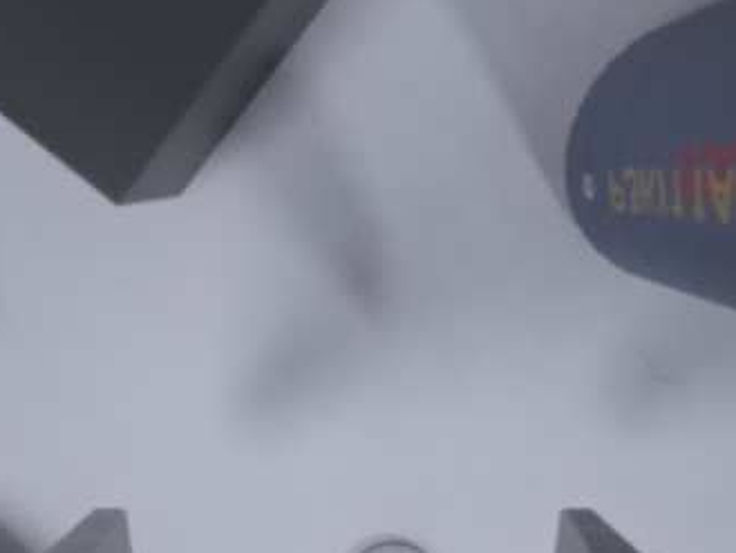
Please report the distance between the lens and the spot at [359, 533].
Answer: 5.9 in.
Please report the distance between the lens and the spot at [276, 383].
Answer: 5.6 in.
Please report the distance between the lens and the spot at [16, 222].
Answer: 5.2 in.
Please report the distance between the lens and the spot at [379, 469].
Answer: 5.8 in.
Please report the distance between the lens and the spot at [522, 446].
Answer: 5.8 in.
